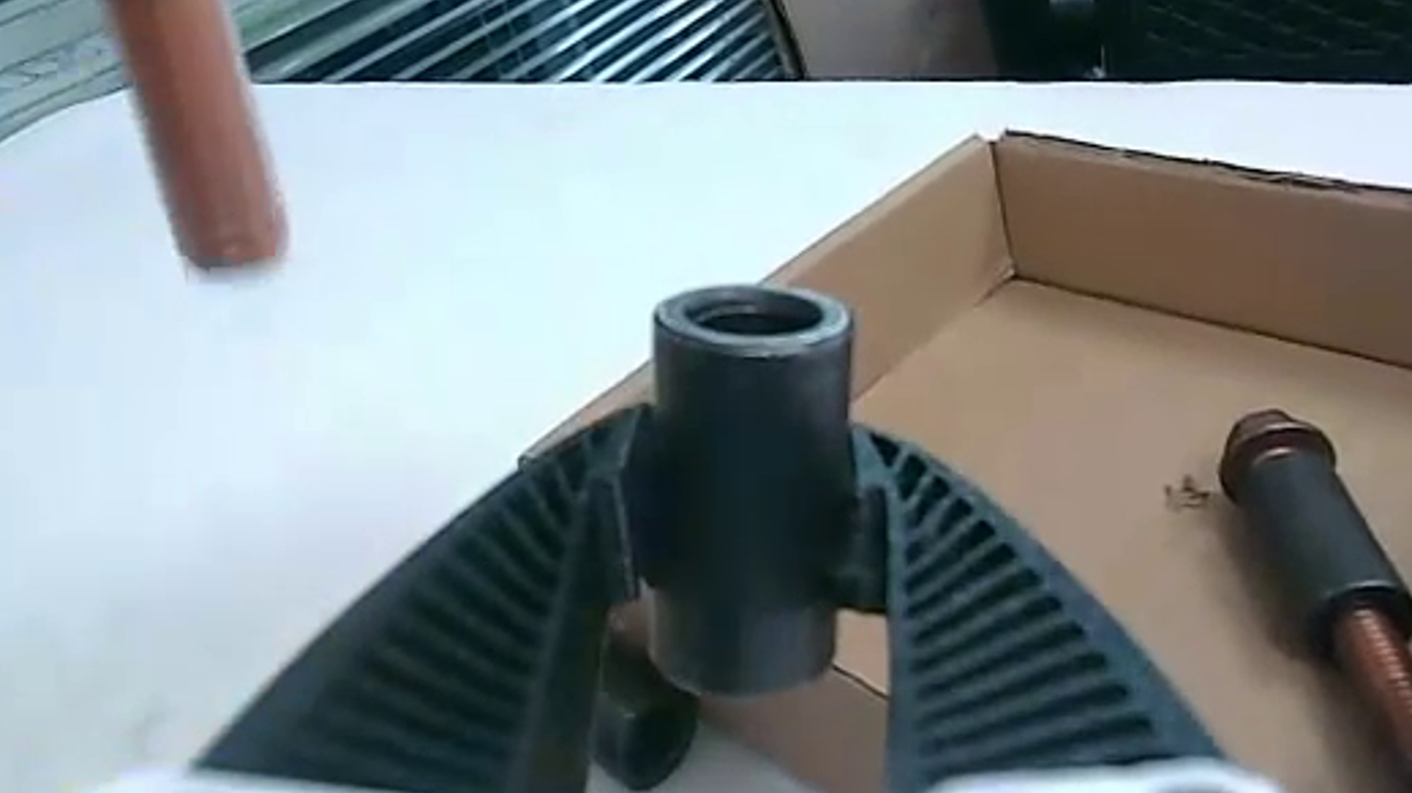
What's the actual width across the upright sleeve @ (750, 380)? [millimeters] It's about 21 millimeters across.
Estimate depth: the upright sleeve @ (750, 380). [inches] 4.3 inches.
